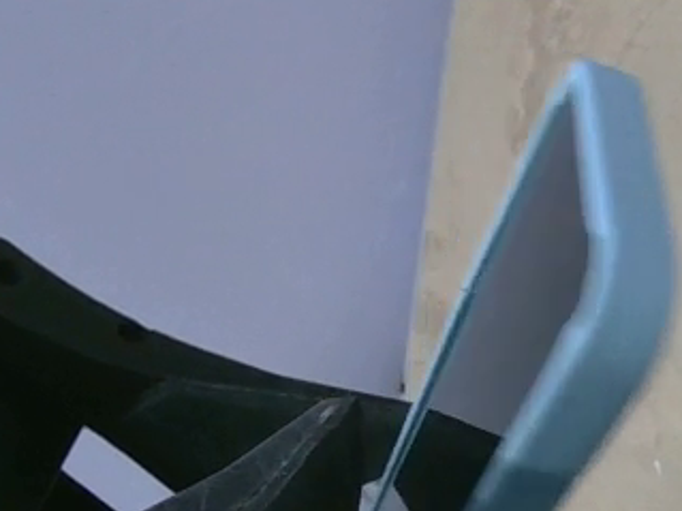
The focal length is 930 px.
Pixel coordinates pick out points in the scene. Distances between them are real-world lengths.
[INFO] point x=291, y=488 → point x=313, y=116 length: 60.2 cm.
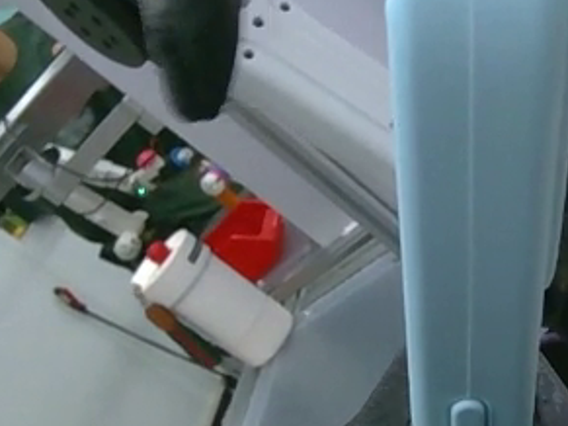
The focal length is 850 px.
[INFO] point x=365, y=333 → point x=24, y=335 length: 234.0 cm.
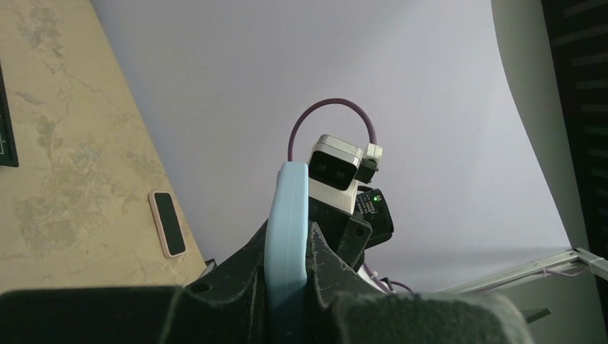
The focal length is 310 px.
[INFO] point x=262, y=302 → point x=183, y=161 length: 78.0 cm.
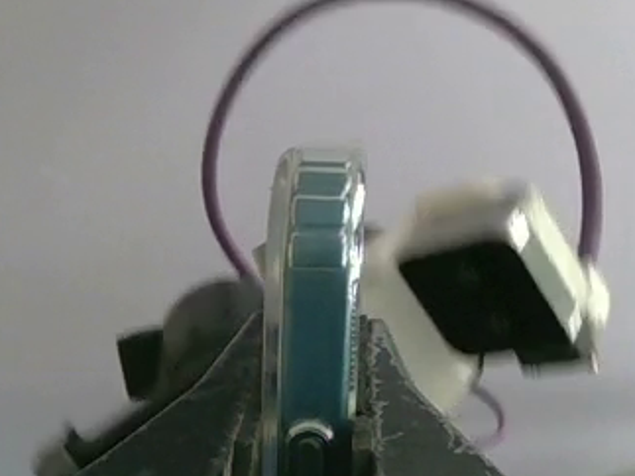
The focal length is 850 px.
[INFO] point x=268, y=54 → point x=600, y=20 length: 32.5 cm.
